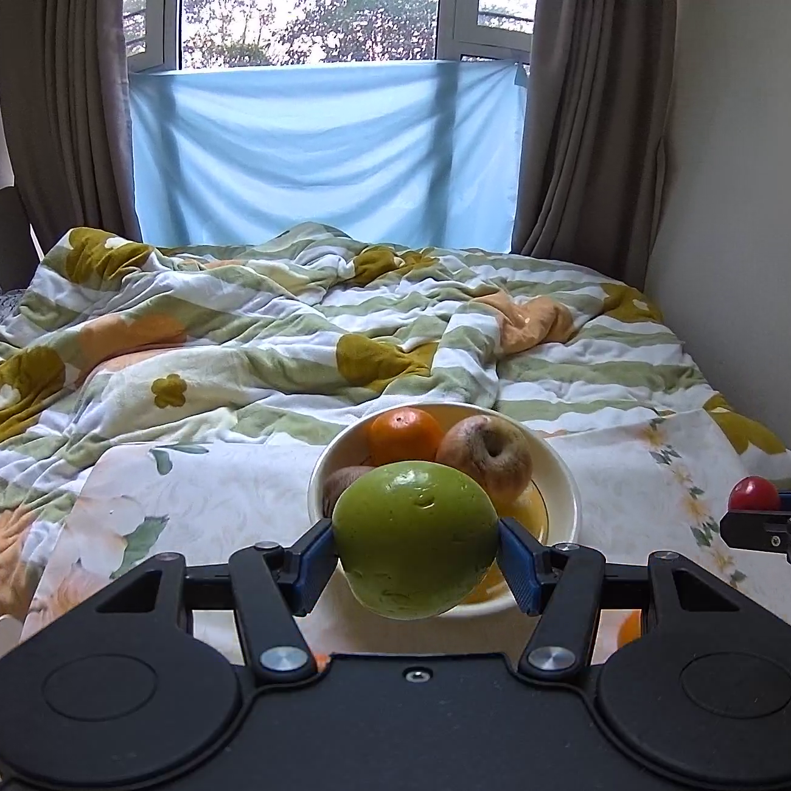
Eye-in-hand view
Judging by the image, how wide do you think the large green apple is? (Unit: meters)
approx. 0.048 meters
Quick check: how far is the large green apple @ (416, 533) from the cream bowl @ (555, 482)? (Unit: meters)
approx. 0.246 meters
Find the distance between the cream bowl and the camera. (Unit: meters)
approx. 0.343 meters
